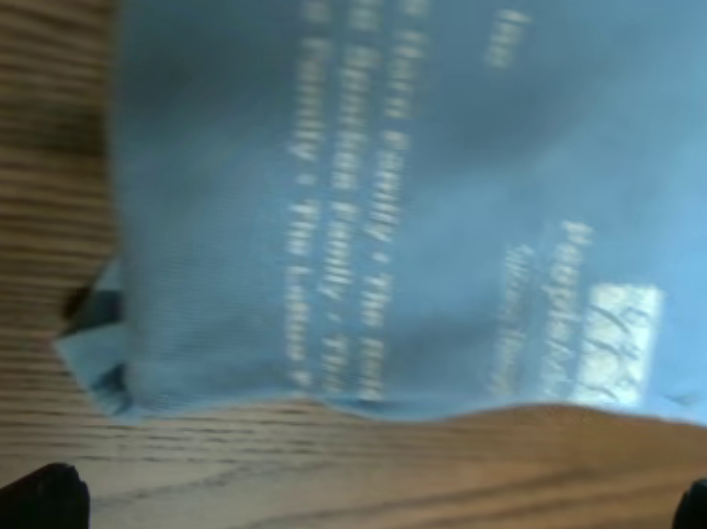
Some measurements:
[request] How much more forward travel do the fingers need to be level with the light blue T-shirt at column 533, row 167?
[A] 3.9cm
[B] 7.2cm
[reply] B
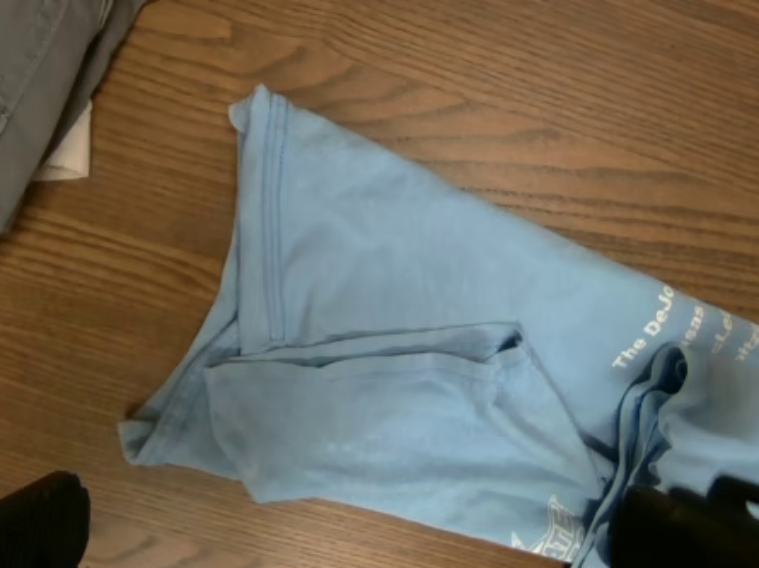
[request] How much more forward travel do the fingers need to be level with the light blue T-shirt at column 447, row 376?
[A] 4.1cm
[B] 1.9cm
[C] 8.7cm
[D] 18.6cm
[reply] D
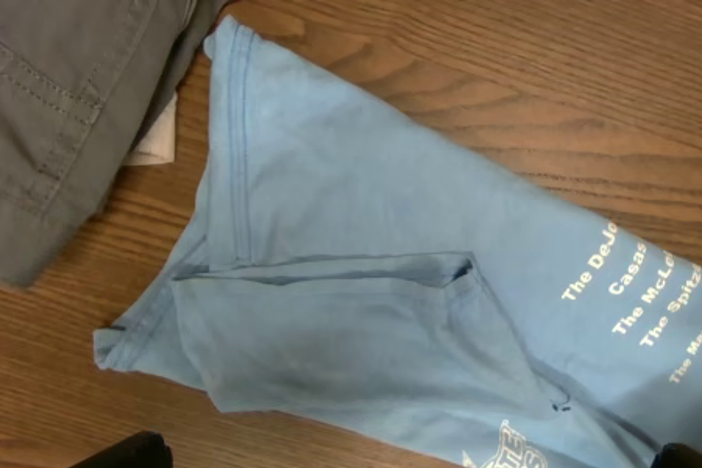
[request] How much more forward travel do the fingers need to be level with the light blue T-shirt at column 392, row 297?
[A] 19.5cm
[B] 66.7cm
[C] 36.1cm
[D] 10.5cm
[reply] A
